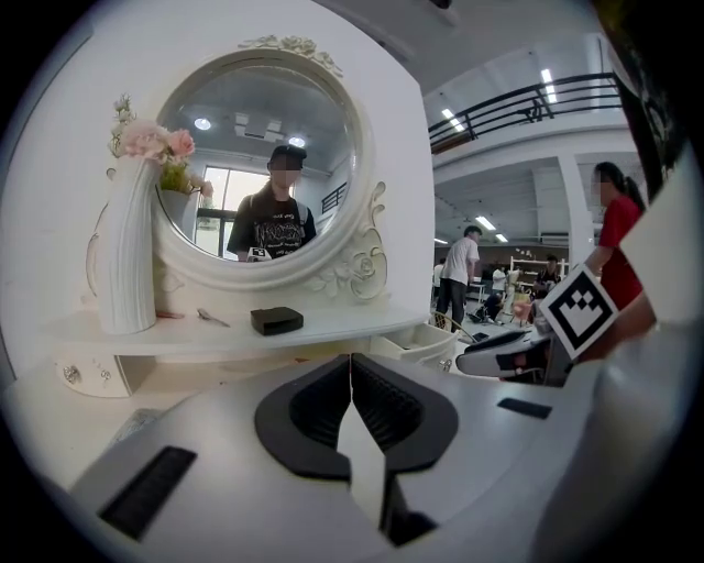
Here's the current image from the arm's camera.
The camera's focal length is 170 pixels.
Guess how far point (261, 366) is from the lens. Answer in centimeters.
25 cm
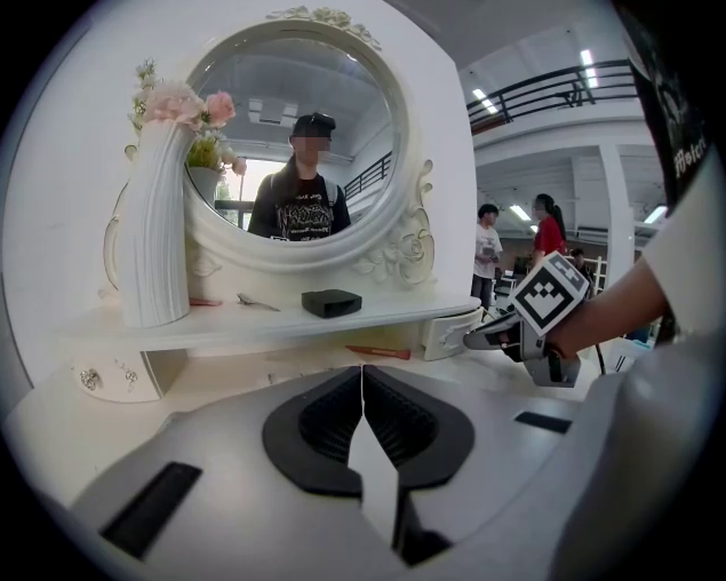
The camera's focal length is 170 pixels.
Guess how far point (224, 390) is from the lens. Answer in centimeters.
16 cm
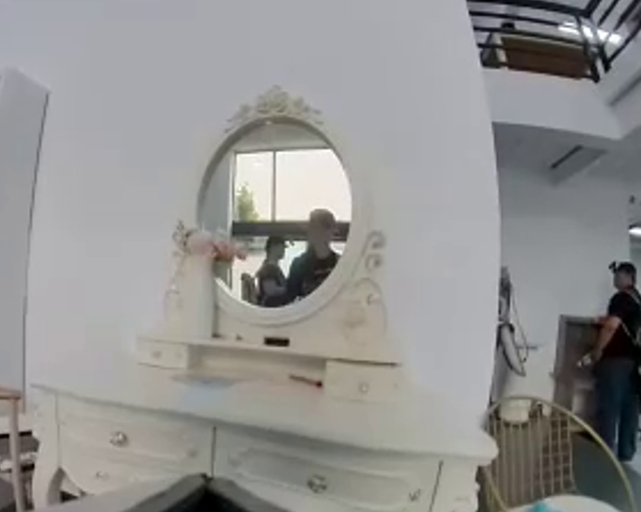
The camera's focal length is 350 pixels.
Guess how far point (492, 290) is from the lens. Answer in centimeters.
97 cm
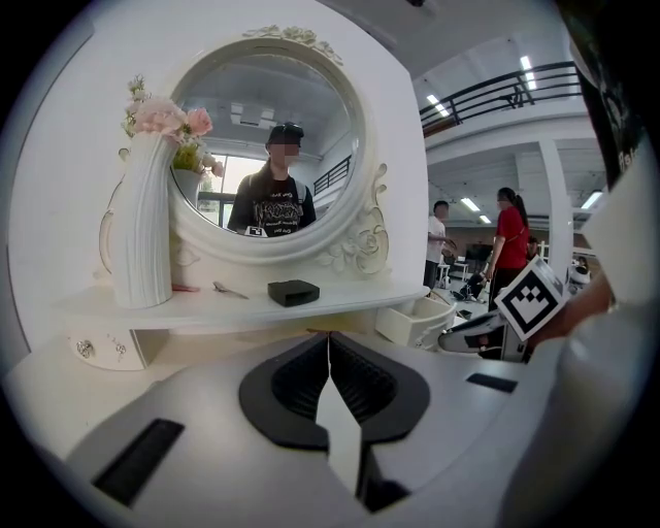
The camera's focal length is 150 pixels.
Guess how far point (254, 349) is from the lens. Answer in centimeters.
22 cm
